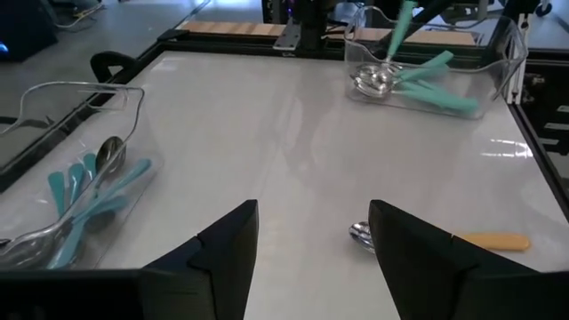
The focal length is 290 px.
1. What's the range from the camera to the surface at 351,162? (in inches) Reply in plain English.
Measured from the camera, the surface at 351,162 is 16.0 inches away.
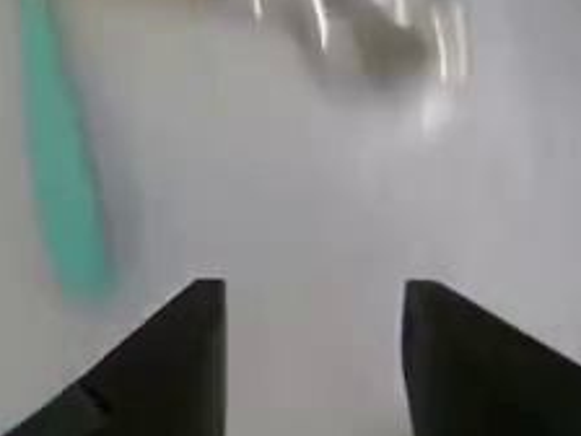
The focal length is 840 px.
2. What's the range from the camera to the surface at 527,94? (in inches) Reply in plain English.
Measured from the camera, the surface at 527,94 is 11.7 inches away.
